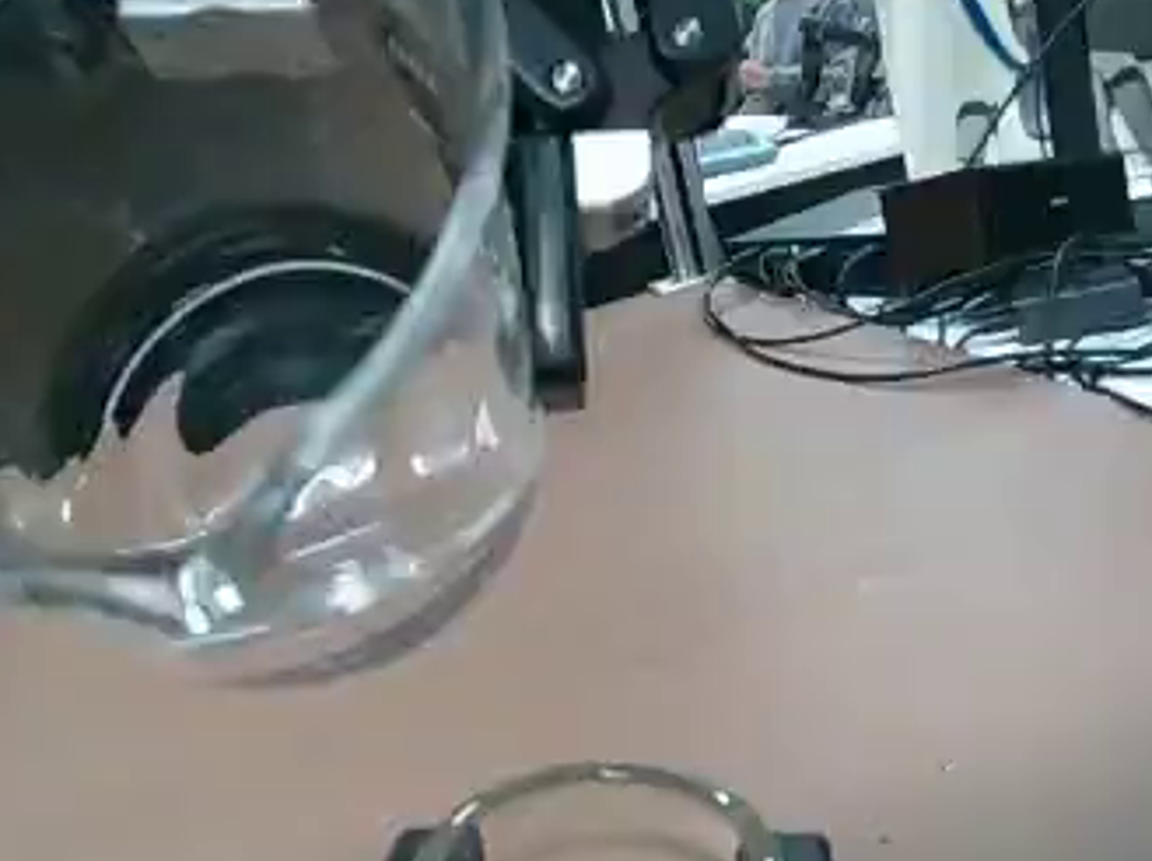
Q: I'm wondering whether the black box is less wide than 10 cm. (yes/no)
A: yes
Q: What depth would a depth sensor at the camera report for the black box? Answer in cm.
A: around 98.1 cm
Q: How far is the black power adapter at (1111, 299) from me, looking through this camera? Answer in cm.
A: around 89.7 cm
